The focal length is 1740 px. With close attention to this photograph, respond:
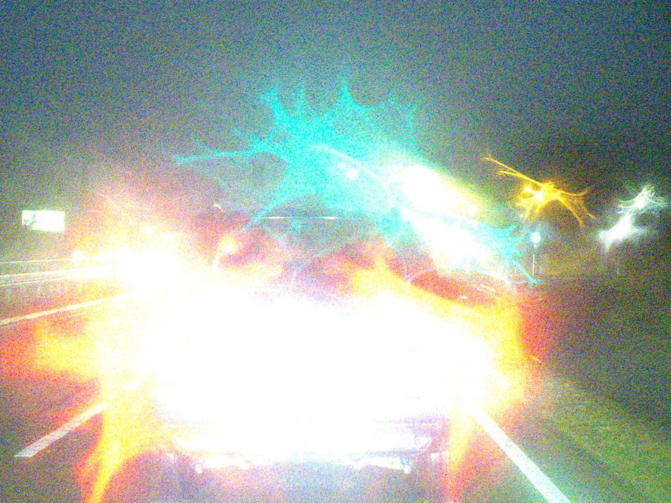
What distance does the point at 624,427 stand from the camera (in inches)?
533

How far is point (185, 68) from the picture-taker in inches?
317

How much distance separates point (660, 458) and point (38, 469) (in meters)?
4.27

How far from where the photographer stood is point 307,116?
859cm

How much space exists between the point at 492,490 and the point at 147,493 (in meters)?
2.71

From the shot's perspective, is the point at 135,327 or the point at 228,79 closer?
the point at 228,79

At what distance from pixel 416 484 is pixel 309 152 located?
73.8 inches

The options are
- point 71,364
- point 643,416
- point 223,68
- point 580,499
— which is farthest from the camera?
point 643,416

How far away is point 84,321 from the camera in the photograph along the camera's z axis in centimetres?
903

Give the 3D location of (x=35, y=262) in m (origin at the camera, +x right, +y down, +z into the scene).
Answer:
(-5.83, 0.21, 33.92)

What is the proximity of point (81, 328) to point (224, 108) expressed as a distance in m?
1.88

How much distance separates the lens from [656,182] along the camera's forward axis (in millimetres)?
79902

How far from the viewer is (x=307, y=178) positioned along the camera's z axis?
886 cm

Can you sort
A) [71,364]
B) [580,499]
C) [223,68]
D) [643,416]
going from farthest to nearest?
[643,416] → [580,499] → [71,364] → [223,68]

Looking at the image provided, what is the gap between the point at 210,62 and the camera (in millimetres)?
8033

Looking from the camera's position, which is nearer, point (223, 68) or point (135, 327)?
point (223, 68)

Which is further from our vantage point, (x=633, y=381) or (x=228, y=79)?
(x=633, y=381)

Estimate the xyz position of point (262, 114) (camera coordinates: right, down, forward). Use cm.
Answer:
(-36, -68, 874)

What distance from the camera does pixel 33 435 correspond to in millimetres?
14013

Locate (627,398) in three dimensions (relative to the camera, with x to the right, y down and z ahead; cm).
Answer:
(269, 135, 1605)

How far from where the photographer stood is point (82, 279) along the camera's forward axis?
9.16 meters

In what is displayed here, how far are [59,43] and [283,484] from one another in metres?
2.80

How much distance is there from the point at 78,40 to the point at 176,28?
688 mm
